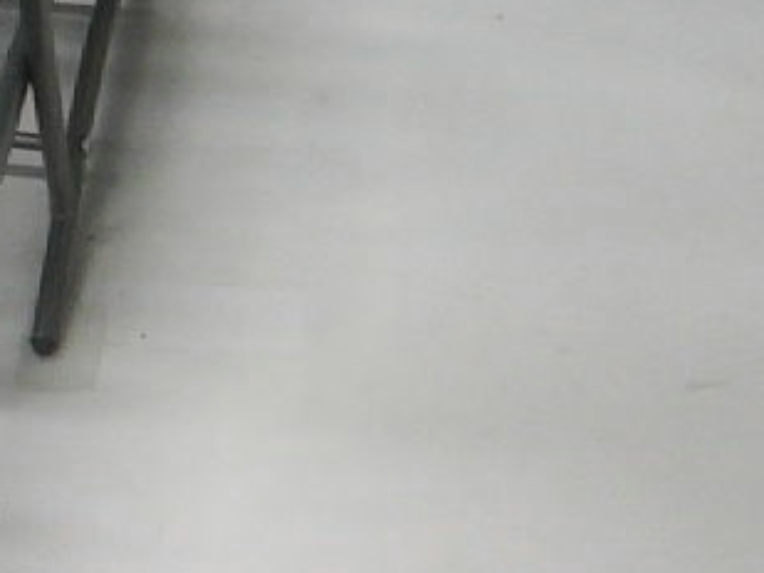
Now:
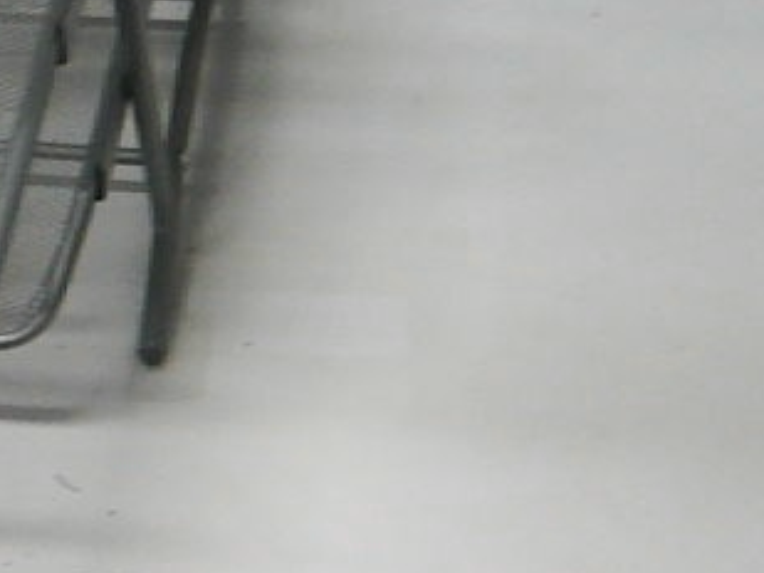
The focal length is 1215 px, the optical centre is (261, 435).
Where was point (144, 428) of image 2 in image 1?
[34, 420]
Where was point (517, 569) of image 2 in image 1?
[407, 571]
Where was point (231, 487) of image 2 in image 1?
[121, 483]
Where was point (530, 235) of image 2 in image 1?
[429, 239]
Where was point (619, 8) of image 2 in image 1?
[522, 19]
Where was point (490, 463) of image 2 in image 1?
[383, 464]
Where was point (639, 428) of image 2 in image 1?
[529, 434]
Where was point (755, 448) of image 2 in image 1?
[640, 456]
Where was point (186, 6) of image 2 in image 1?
out of view
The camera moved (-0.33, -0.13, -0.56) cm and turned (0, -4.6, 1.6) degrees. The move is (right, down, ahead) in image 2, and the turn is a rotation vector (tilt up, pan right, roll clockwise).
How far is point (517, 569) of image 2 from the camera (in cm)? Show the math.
In image 1: (407, 571)
Lens distortion: small
Without the rotation = (407, 571) rotated by (0, 4.6, -1.6) degrees = (511, 567)
Parallax in x = 511 - 517 = -6 px, too small to triangulate
Estimated depth ≈ 40.5 cm
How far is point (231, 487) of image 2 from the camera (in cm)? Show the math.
In image 1: (121, 483)
Lens distortion: small
Without the rotation = (121, 483) rotated by (0, 4.6, -1.6) degrees = (221, 485)
Parallax in x = 221 - 231 = -10 px
Pixels from centre = 221 - 261 = -40 px
Depth = (focal length * move right - pixels from centre * move ahead) / parallax = (1215 * (-0.33) - (-40) * (-0.56)) / (-10) = (-400.95 - 22.4) / (-10) = -423.35 / (-10) = 42.3 cm
